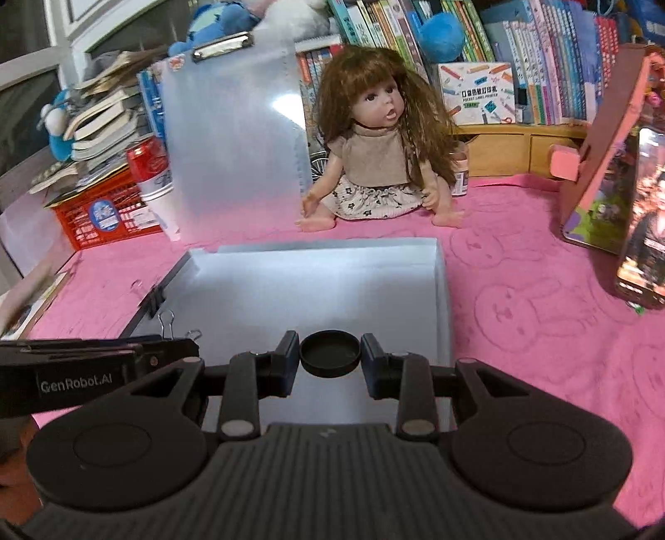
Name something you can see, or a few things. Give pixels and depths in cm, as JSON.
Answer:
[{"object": "long-haired doll", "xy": [380, 150], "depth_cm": 36.3}, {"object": "small round black cap", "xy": [329, 353], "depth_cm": 14.9}, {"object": "pink bunny-pattern cover", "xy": [540, 316], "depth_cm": 22.3}]

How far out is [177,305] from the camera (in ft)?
1.068

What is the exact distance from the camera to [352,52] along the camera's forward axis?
300mm

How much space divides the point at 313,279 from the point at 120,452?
10.95 inches

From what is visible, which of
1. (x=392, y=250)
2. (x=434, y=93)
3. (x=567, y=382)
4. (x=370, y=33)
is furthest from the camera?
(x=370, y=33)

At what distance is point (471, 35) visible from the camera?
34.9 cm

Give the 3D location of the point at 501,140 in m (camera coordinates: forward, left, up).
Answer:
(0.387, -0.259, 0.188)

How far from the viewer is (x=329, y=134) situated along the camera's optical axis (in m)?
0.376

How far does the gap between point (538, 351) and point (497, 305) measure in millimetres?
60

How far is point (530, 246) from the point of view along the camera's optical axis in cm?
29.6

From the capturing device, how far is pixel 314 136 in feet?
1.352

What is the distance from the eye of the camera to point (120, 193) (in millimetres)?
497

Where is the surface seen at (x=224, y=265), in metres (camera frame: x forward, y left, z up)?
(0.360, 0.127, -0.001)

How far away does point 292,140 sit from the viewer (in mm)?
406

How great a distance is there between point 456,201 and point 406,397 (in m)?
0.383

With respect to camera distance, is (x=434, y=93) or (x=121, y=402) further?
(x=434, y=93)

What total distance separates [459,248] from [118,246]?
61.7 centimetres

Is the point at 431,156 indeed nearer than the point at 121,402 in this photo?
No
